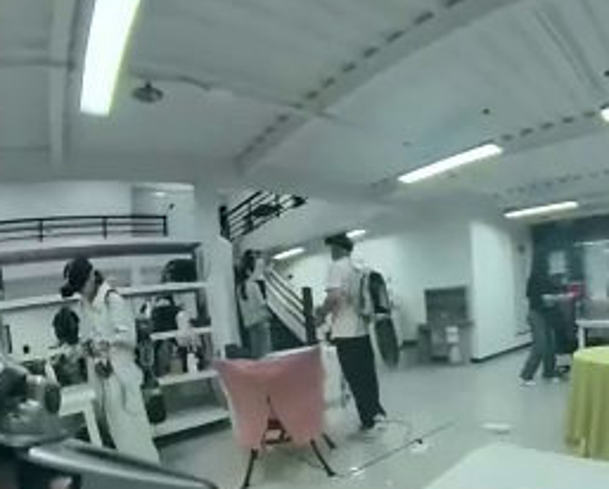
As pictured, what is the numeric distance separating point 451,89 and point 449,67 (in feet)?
1.064

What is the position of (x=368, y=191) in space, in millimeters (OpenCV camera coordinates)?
(935, -825, 5552)

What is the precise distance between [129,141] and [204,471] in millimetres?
3191

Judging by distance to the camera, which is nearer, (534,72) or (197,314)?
(534,72)

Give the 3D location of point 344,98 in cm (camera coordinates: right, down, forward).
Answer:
(27.8, -118.0, 297.8)

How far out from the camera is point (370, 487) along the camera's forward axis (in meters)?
1.760

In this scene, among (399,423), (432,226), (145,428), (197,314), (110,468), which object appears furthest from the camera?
(432,226)

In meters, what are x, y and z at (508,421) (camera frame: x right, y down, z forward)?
(1.675, 1.429, 2.382)

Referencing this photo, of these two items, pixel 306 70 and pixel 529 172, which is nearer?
pixel 306 70

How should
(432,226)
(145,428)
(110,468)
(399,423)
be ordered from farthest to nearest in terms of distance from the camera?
(432,226)
(399,423)
(145,428)
(110,468)

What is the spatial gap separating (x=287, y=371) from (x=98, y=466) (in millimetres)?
1989

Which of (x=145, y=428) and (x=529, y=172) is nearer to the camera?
(x=145, y=428)

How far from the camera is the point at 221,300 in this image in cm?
406.7

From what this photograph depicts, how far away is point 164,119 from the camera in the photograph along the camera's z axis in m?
3.534

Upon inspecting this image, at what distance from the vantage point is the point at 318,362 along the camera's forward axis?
2.141 meters

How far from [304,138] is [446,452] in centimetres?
340.0

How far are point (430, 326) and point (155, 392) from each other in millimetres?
4434

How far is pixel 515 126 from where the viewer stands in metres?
3.563

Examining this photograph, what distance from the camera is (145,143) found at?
3.923 meters

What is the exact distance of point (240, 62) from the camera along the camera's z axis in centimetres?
283.0

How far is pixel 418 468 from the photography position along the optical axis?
1.883 metres

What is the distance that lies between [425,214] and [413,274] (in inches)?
39.97

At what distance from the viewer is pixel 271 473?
221.7 cm
